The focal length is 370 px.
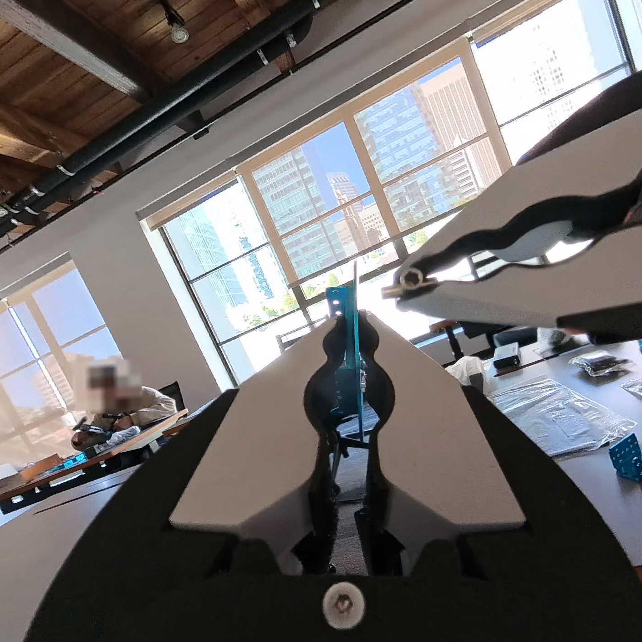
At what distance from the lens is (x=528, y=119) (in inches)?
134.73

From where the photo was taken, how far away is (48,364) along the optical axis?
504.3cm

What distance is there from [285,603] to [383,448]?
1.37 inches

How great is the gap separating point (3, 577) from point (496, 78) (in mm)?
4462

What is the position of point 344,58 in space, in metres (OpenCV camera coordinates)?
(0.255, -2.305, 3.491)

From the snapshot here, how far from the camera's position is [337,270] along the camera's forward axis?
4.06 meters

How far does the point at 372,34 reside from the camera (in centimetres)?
340.7

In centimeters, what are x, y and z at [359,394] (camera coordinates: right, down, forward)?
(1.6, 2.9, 13.7)

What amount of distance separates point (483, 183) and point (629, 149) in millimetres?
3981

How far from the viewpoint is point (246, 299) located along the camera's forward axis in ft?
14.52

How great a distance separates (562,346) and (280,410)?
934 millimetres

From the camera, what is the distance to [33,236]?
4645 millimetres

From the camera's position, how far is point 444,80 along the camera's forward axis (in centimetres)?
356.9

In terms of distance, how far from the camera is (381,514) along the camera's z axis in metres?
0.07

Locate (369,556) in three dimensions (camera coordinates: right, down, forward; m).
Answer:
(0.068, 0.317, 0.459)

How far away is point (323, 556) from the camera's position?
1.651 feet
